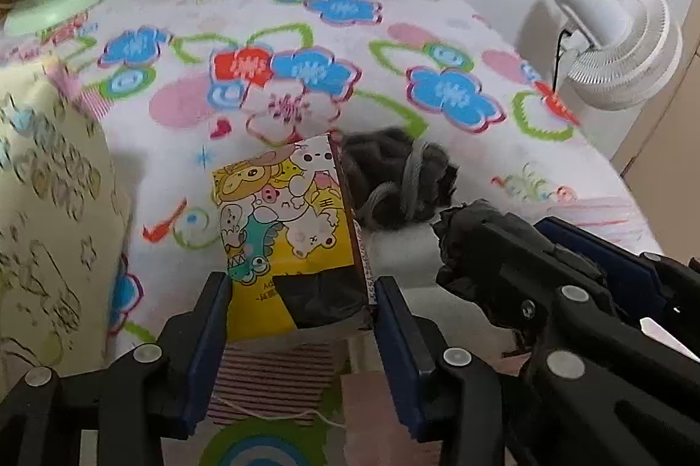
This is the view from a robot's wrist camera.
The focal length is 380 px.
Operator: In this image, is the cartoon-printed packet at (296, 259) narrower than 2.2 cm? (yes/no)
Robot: no
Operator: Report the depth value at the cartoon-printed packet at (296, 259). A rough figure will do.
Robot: 12 cm
